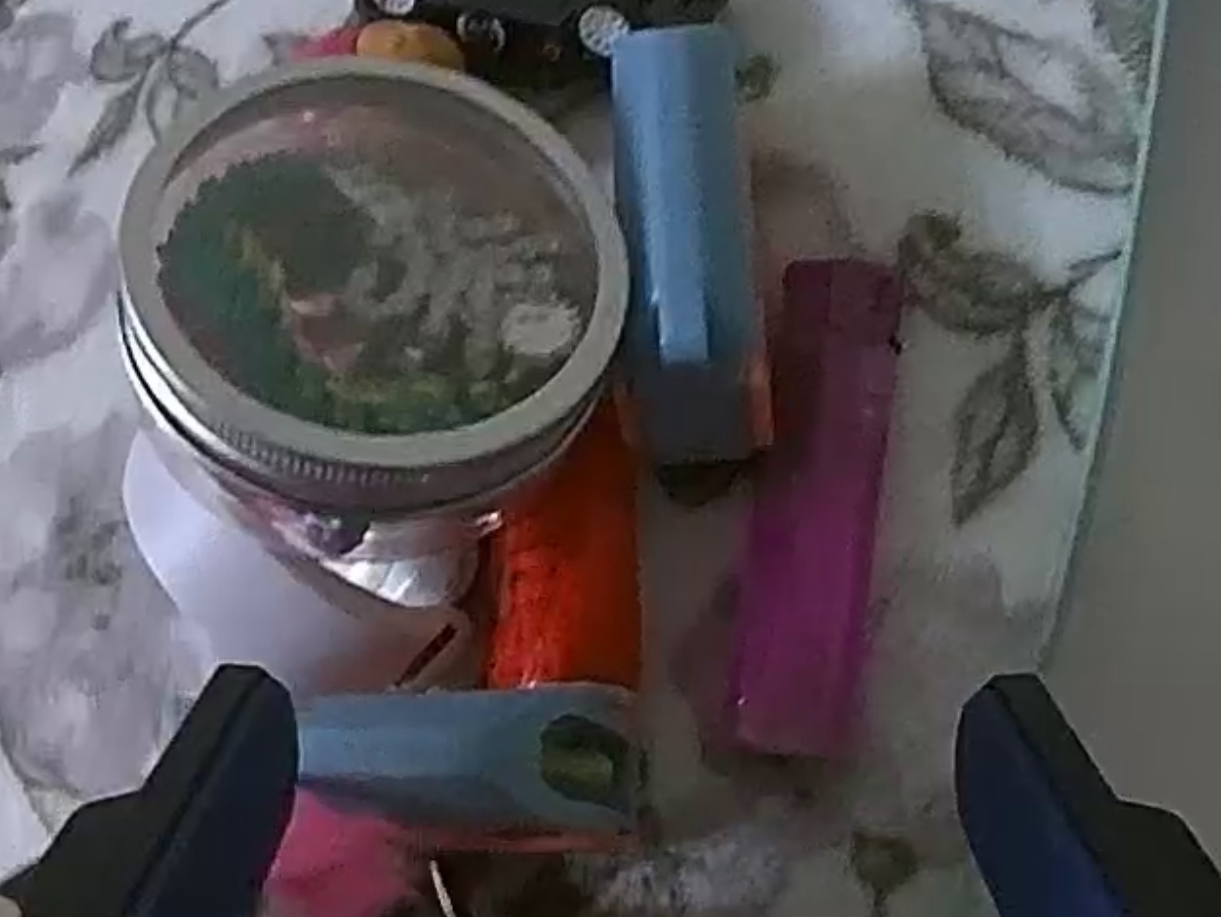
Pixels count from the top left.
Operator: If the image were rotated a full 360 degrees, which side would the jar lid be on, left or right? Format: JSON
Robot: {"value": "left"}
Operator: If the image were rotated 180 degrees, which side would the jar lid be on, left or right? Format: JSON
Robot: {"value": "right"}
